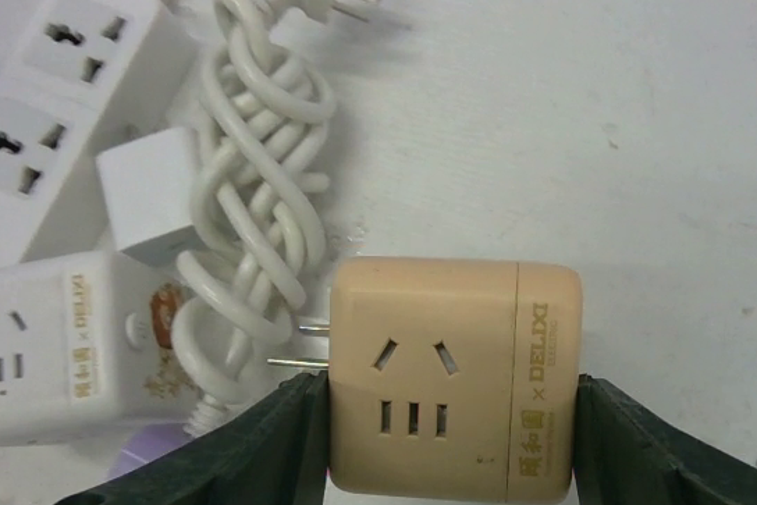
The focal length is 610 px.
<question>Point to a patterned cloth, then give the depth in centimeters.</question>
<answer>not in the image</answer>
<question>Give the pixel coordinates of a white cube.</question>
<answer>43,345</answer>
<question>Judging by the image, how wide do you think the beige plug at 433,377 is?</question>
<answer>about 5.5 centimetres</answer>
